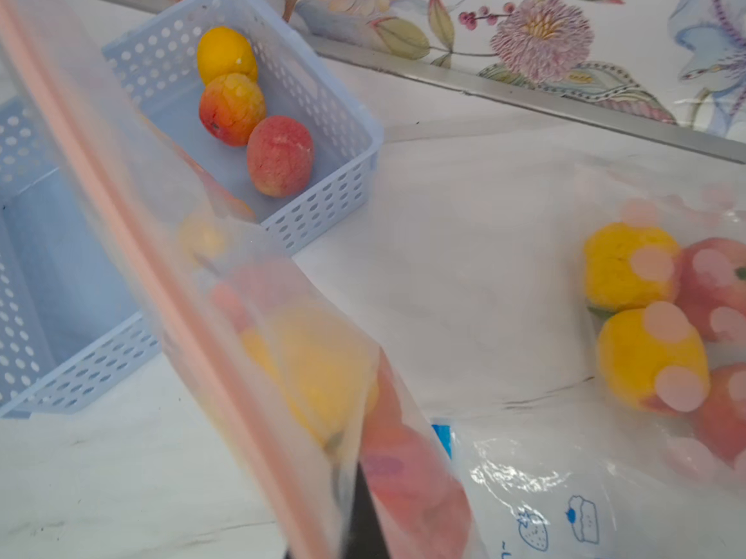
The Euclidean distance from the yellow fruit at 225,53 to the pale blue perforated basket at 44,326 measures 29 centimeters.
